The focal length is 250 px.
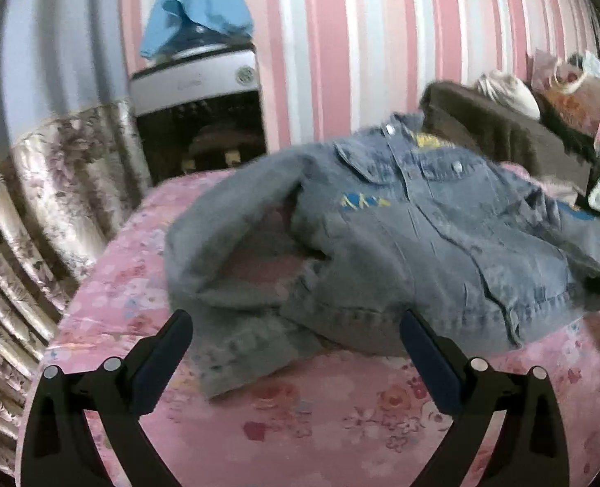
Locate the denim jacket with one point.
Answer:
[437,240]

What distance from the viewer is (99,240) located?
461 mm

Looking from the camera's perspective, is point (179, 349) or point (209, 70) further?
point (209, 70)

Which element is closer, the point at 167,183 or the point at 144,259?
the point at 144,259

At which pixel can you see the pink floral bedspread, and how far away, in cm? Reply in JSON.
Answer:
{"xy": [335, 437], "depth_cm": 14.3}

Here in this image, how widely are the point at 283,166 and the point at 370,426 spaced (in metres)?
0.285

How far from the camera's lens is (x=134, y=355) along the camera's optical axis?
0.067m

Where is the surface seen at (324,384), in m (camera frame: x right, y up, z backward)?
(0.020, -0.111, -0.179)

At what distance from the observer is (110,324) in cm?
22.1

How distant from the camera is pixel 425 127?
91.2 cm

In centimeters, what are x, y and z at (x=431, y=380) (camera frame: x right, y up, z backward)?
(4.9, -5.0, -7.5)

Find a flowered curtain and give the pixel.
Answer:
(47, 175)

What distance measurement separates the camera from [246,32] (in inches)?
20.39

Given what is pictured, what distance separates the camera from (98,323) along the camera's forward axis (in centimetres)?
22.1

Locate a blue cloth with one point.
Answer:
(195, 10)

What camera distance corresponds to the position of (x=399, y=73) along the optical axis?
0.783 meters

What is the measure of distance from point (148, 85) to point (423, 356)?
0.739 meters

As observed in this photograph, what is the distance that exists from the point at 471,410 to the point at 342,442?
13.5 centimetres

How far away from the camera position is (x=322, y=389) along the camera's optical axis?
175 mm

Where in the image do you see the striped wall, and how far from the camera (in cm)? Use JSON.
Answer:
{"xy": [335, 60], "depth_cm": 75.3}

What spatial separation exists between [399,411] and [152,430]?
0.198 metres

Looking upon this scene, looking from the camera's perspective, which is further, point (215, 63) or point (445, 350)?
point (215, 63)

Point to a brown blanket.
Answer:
(499, 117)
